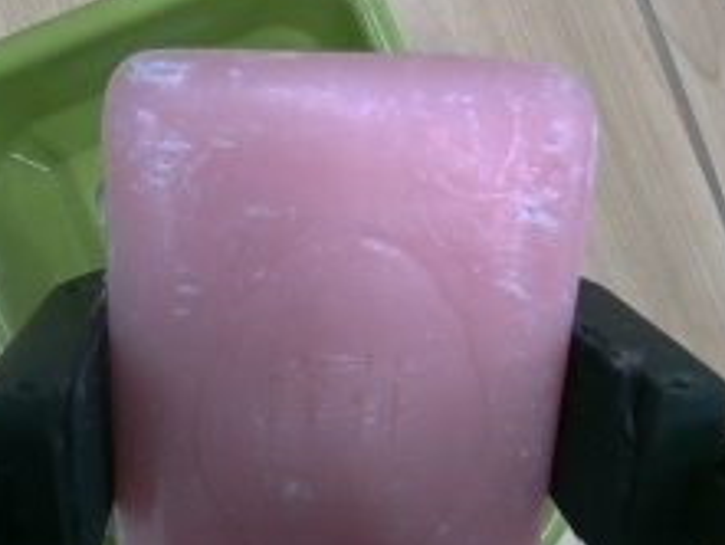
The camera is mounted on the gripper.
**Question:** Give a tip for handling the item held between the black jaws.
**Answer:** Grip it firmly but gently by its sides, since it could be slippery, especially if wet.

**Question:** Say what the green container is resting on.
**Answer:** The green container is resting on a light wood-grain surface.

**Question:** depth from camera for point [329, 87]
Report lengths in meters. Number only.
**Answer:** 0.069

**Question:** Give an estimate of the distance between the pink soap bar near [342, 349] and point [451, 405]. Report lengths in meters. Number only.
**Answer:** 0.014

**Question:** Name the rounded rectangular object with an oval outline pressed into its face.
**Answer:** A pink bar of soap.

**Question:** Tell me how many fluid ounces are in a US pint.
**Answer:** There are 16 US fluid ounces in a US pint.

